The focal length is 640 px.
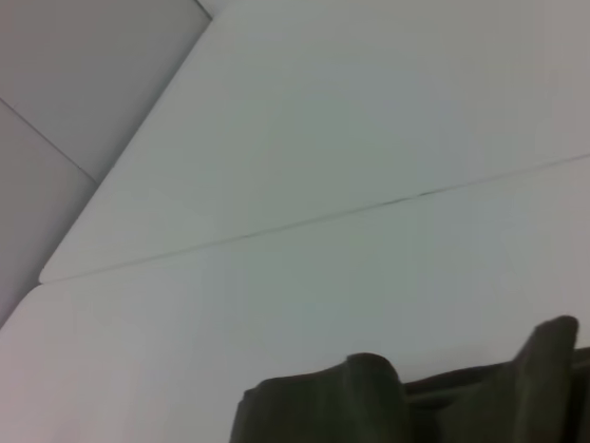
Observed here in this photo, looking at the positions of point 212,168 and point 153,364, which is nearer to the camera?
point 153,364

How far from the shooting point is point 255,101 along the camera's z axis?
735mm

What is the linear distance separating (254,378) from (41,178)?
590mm

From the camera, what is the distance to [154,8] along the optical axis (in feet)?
3.448

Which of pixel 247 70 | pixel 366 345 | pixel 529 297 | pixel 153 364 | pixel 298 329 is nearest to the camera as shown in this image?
pixel 529 297

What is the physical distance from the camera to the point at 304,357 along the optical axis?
384mm

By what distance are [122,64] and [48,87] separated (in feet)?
0.446

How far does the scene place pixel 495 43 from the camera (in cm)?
48.1

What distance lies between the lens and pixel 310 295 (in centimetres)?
42.0

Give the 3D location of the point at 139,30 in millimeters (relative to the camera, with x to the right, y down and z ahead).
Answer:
(-248, -306, 1025)

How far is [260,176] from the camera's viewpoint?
1.950 ft

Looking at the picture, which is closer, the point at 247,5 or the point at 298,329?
the point at 298,329

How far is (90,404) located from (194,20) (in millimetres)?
772

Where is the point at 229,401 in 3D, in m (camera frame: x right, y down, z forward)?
(-0.041, 0.113, 0.402)

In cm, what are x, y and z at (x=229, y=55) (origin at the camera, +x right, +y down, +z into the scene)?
(-9.5, -24.1, 92.8)

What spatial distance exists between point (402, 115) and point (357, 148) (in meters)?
0.043

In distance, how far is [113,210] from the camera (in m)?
0.811

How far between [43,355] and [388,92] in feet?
1.402

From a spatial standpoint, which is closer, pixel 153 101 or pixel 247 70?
pixel 247 70

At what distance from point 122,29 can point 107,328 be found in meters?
0.578

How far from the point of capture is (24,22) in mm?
885

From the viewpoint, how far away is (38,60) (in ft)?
2.929

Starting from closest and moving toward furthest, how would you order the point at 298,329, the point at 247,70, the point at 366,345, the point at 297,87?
1. the point at 366,345
2. the point at 298,329
3. the point at 297,87
4. the point at 247,70
